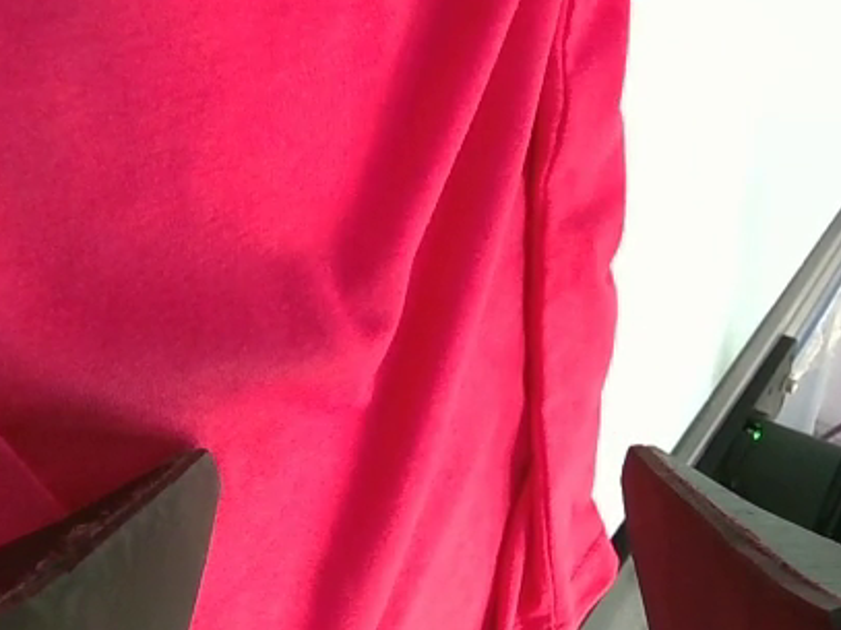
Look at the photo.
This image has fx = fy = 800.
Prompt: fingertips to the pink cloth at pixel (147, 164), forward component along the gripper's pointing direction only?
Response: In the gripper's forward direction, the gap from the tips to the pink cloth at pixel (147, 164) measures 1.7 centimeters.

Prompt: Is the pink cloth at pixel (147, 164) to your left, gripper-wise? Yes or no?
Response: yes

